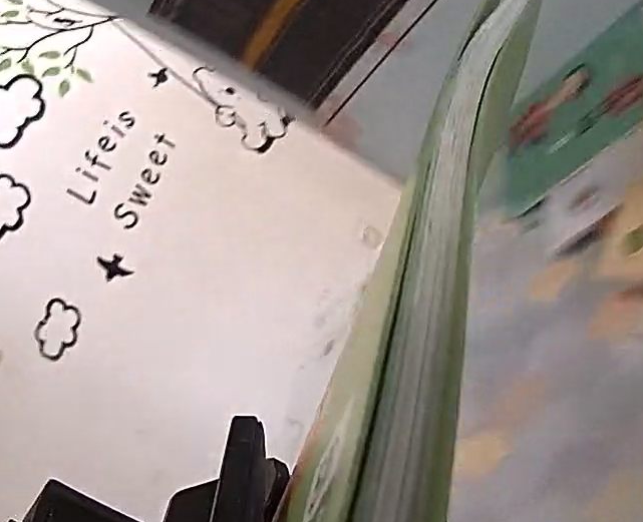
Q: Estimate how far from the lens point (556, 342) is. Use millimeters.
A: approximately 424 mm
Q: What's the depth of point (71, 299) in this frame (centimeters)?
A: approximately 159.9 cm
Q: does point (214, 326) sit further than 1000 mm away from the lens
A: yes
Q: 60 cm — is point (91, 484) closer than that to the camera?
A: no
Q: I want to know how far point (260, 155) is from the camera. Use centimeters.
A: approximately 223.0 cm
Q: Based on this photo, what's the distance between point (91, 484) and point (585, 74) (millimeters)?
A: approximately 1416 mm
